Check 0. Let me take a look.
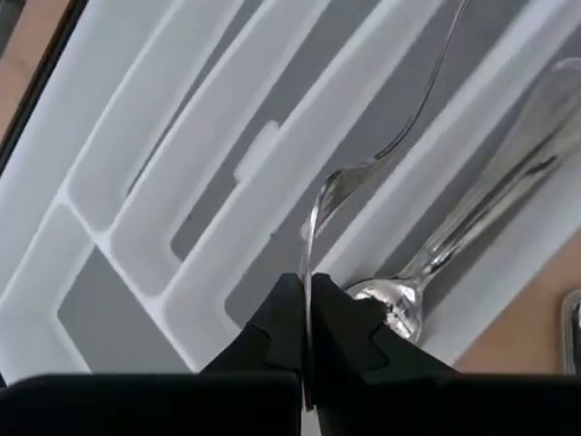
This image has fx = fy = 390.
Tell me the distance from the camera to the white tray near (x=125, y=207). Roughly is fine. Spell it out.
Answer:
Twenty-five centimetres
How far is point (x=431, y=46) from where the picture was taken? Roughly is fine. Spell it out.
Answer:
Twenty centimetres
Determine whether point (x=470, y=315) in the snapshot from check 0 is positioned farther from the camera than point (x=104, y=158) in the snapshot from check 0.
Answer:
Nope
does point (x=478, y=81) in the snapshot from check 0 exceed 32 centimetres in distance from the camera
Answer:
Nope
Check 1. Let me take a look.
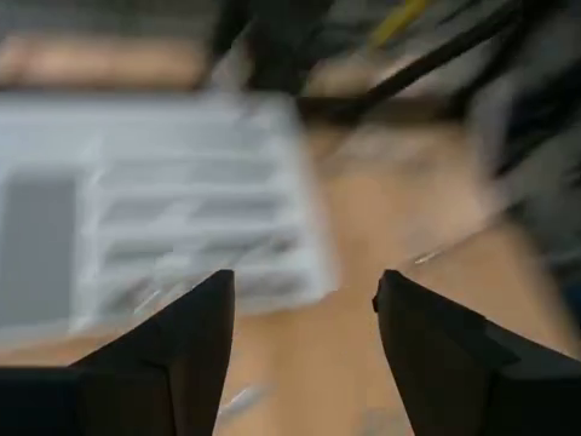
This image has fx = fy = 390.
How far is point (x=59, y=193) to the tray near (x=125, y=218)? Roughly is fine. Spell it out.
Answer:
Nine centimetres
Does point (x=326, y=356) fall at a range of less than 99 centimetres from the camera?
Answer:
Yep
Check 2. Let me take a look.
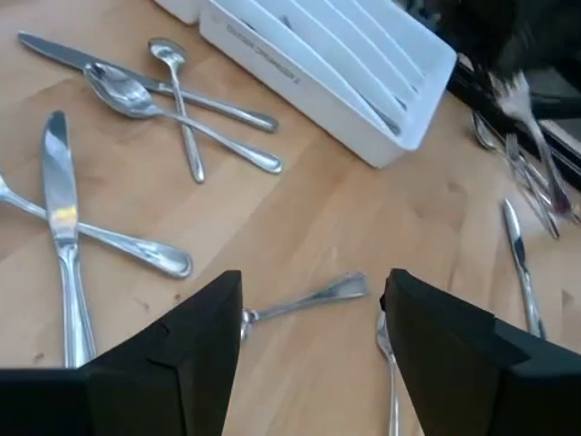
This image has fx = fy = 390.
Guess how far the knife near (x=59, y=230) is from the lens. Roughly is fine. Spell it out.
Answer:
Twenty-four centimetres
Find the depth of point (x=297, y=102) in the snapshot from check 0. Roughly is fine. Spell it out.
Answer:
Twenty-three centimetres
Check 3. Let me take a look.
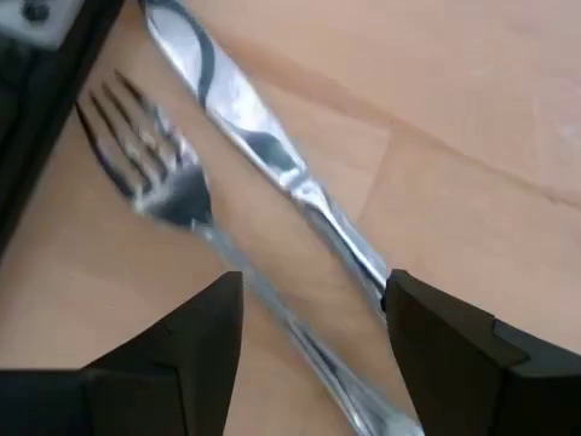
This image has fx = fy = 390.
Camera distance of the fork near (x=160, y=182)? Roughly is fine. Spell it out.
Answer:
Fifteen centimetres
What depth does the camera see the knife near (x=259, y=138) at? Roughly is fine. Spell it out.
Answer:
Fifteen centimetres
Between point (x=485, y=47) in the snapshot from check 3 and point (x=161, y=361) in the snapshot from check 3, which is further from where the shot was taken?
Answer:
Point (x=485, y=47) in the snapshot from check 3
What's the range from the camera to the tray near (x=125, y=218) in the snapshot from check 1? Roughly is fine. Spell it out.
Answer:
Forty-five centimetres
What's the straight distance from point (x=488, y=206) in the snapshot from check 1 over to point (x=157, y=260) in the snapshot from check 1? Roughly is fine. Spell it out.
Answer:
Fifty-one centimetres
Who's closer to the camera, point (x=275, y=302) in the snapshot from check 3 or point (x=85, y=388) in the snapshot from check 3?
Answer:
Point (x=85, y=388) in the snapshot from check 3
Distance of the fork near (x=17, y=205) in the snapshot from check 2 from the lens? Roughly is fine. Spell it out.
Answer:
Twenty-four centimetres
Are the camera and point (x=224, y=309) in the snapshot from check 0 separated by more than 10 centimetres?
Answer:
Yep
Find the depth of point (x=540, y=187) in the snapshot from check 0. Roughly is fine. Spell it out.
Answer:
Eighteen centimetres
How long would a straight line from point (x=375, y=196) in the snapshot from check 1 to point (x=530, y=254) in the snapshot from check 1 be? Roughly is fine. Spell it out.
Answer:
Twenty-five centimetres
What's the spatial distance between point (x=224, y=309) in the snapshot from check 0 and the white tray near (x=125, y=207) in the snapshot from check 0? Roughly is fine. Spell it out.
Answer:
Nine centimetres
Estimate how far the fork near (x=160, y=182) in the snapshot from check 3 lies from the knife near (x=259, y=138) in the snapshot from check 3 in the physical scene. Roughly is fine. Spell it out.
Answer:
Four centimetres
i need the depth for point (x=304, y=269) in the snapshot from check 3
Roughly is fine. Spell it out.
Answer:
Fifteen centimetres
